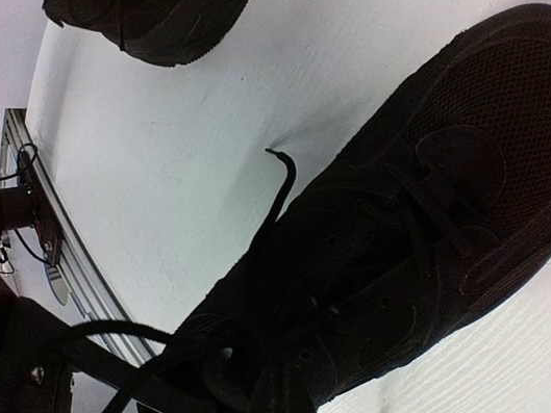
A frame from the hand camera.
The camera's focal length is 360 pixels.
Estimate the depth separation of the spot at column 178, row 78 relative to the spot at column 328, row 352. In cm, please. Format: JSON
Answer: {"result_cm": 15.3}
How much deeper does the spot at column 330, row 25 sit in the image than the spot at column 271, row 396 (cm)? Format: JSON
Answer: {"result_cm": 10.9}
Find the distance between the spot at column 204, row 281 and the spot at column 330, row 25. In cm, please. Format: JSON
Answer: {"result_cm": 20.9}
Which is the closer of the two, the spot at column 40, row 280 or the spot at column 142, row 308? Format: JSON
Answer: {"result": "spot at column 142, row 308"}
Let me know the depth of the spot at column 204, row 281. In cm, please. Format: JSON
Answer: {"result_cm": 28.1}
